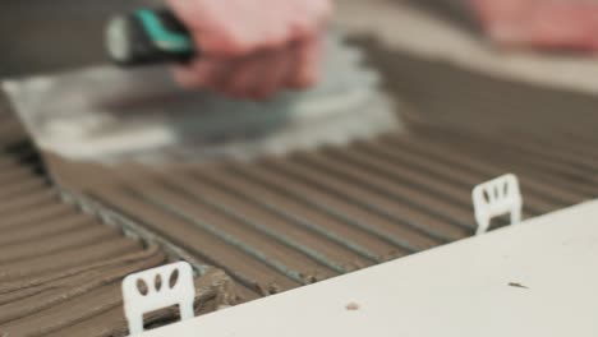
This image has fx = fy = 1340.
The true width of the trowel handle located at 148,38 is 1.4 inches.
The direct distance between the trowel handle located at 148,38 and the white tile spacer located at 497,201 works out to 10.9 inches.
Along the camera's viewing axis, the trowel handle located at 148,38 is 34.0 inches out.
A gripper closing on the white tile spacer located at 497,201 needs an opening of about 1.1 inches.
